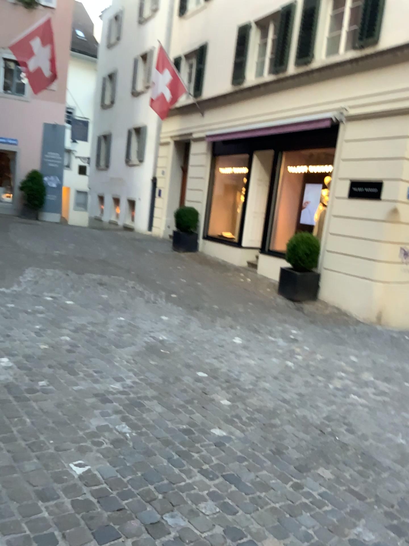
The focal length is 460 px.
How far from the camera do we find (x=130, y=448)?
8.21 ft

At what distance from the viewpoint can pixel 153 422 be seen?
2881 millimetres

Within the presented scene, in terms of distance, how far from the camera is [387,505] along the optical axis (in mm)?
2480

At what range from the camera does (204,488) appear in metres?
2.26

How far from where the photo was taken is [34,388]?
3006mm

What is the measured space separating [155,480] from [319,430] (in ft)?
4.90

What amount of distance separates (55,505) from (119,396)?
1.23 m

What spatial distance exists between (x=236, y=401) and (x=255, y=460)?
91 cm

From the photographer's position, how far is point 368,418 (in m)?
3.75

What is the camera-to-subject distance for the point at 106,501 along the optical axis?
202 cm

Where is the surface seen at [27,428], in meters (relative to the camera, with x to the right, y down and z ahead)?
(-0.96, 0.88, 2.48)

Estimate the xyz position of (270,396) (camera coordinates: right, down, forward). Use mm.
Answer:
(554, 1075, 3789)

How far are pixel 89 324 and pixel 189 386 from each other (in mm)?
1605

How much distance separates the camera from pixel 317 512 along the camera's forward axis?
7.48 ft

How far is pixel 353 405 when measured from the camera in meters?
3.97

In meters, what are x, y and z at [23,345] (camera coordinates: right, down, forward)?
(-1.49, 0.65, 3.78)
